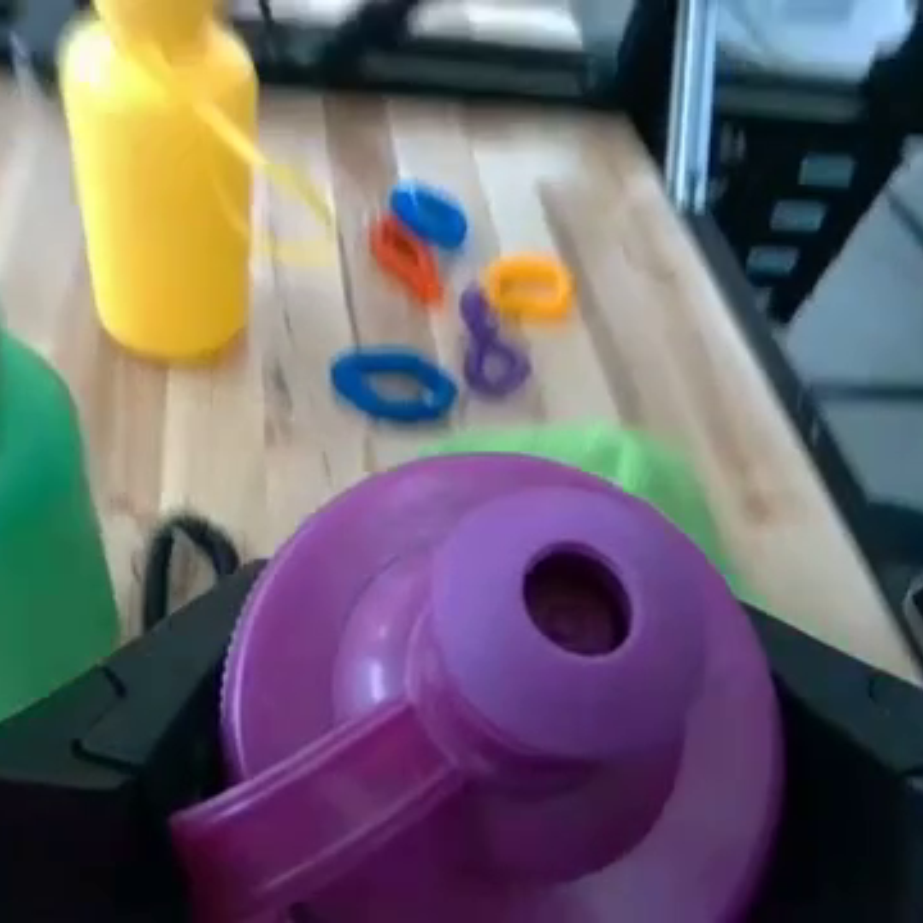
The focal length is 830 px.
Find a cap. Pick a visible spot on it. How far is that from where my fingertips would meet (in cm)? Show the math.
Where the fingertips would meet: at (458, 615), depth ≈ 11.0 cm
Cap: at (493, 673), depth ≈ 5.8 cm
Ahead = object depth - fingertip depth = 5.8 - 11.0 = -5.2 cm
Right of the fingertips ≈ -0.2 cm
Down from the fingertips ≈ -0.5 cm
Straight-line distance = sqrt(ahead^2 + right^2 + down^2) = sqrt((-5.2)^2 + (-0.2)^2 + (-0.5)^2) = 5.2 cm
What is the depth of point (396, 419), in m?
0.392
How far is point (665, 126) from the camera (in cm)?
57.6
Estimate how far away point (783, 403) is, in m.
0.440
